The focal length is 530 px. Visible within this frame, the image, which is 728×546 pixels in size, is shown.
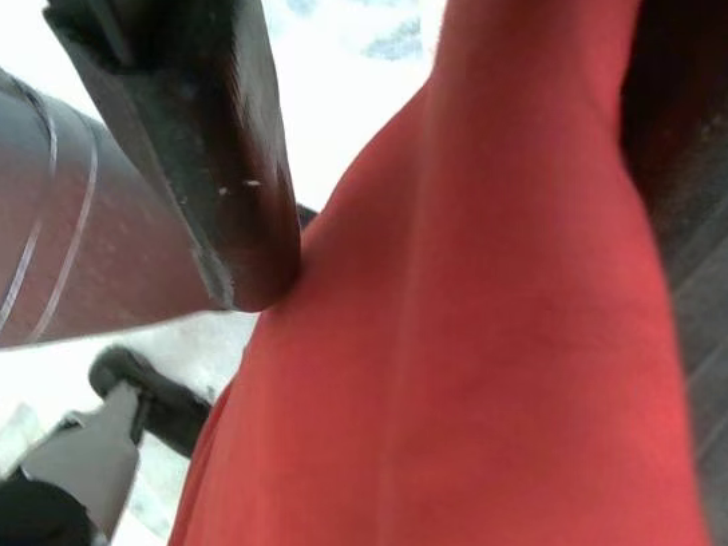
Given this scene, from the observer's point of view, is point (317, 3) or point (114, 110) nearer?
point (114, 110)

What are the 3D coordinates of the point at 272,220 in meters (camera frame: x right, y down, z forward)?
(-0.012, -0.007, 0.069)

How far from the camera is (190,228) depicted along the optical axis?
0.067 metres

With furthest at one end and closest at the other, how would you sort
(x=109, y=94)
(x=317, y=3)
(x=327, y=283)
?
1. (x=317, y=3)
2. (x=327, y=283)
3. (x=109, y=94)

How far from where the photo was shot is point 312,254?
9.0 cm

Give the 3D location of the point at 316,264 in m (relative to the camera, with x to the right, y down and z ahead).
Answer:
(-0.008, -0.001, 0.088)

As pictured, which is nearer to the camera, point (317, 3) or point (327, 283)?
point (327, 283)

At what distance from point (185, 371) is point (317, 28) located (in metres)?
0.452

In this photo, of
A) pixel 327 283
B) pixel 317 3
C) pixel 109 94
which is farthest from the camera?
pixel 317 3

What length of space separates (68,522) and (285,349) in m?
0.380

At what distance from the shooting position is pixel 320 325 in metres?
0.081

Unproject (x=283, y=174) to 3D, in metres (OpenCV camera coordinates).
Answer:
(-0.011, -0.013, 0.071)

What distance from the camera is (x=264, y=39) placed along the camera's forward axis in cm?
6.8

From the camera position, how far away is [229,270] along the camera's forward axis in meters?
0.077

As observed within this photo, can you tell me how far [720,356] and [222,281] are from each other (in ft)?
1.306

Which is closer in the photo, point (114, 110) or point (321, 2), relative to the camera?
point (114, 110)

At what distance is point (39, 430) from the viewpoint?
0.654 meters

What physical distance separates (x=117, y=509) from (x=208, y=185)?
453mm

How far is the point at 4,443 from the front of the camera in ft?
2.148

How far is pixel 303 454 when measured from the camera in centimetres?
7.3

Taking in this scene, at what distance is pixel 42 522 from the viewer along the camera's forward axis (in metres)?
0.353

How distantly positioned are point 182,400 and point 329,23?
0.494 metres
